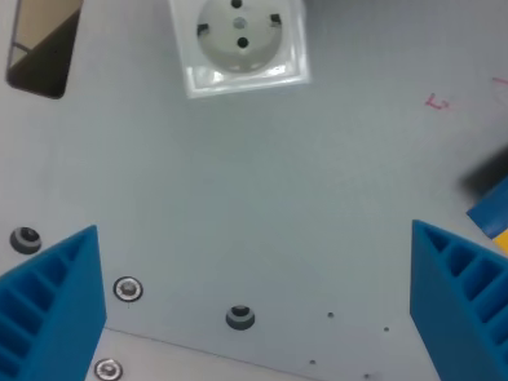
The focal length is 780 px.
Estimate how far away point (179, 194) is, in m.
0.45
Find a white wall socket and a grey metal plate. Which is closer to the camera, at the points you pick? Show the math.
White wall socket: pixel (237, 7), depth ≈ 37.1 cm
Grey metal plate: pixel (274, 200), depth ≈ 44.8 cm
Comparison: 37.1 < 44.8
Closer to the camera: white wall socket
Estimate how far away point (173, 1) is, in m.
0.36
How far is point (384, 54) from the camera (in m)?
0.41
